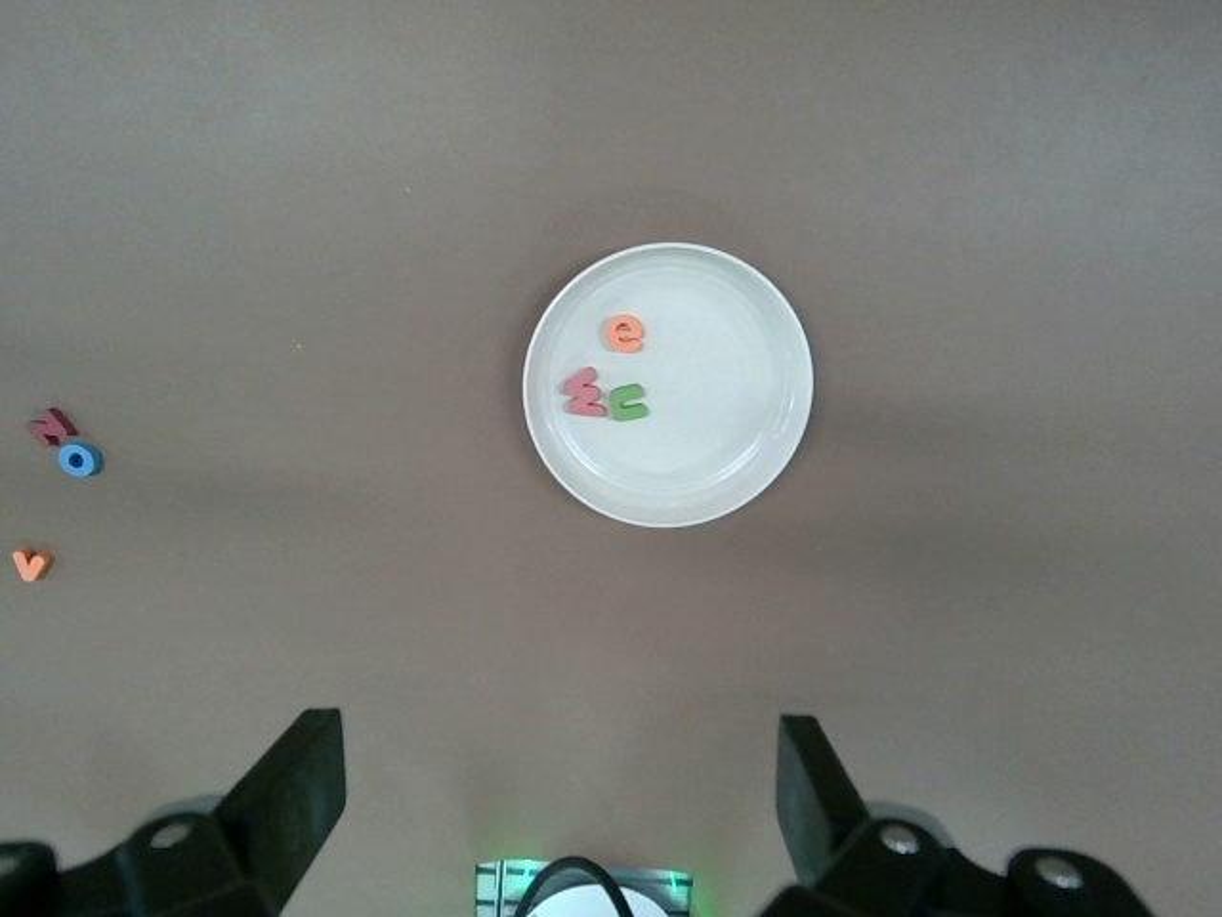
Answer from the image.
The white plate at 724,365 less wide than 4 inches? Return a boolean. false
